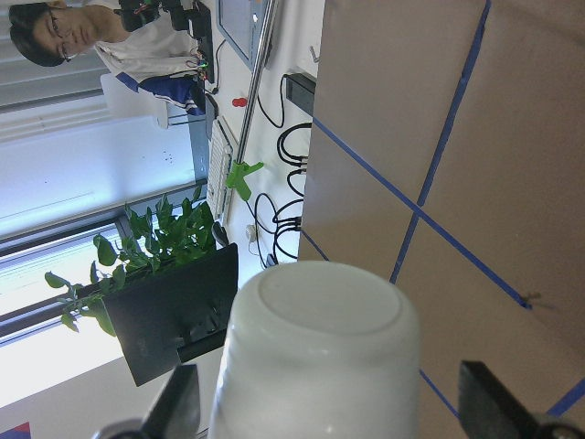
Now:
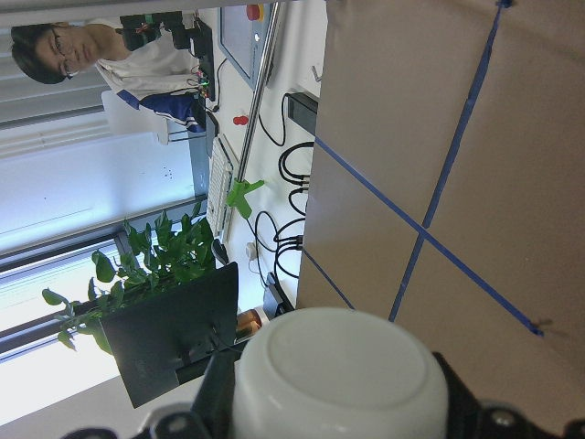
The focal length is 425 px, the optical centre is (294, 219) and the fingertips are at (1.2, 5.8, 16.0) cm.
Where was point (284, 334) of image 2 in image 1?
[273, 281]
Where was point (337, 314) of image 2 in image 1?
[323, 265]
